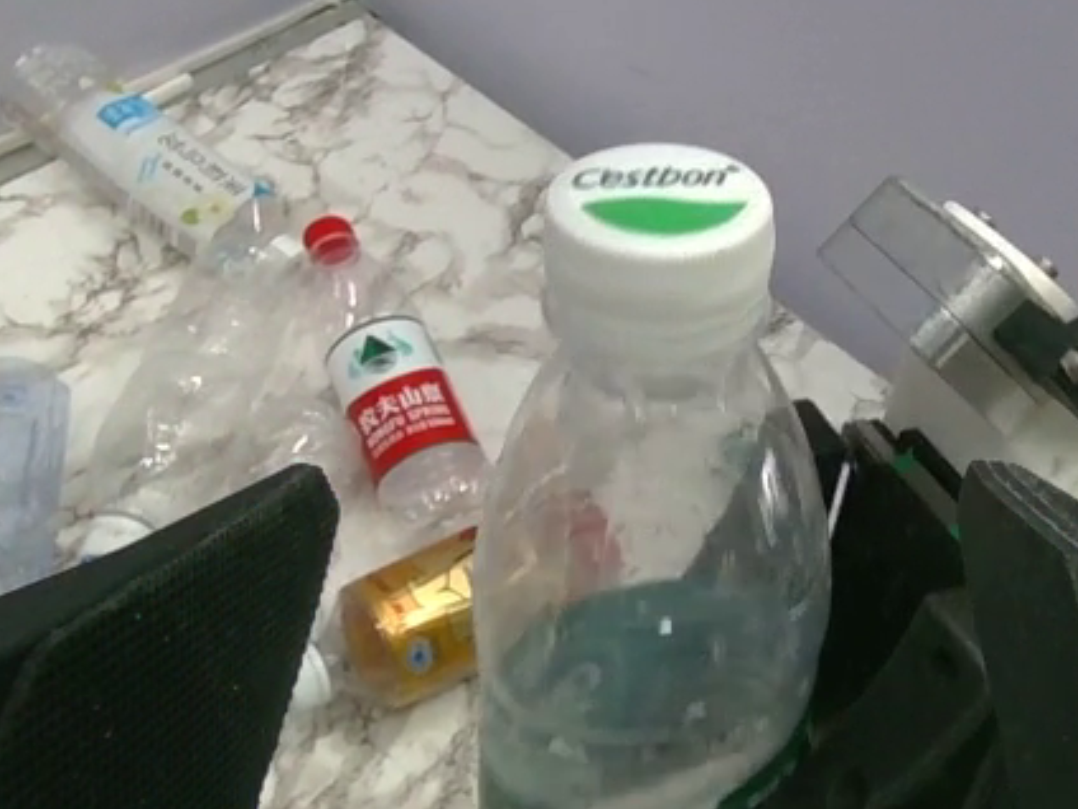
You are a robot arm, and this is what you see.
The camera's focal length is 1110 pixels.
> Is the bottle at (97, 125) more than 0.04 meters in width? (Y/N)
Y
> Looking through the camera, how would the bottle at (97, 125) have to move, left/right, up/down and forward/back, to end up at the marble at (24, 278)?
0.032 meters left, 0.093 meters down, 0.020 meters back
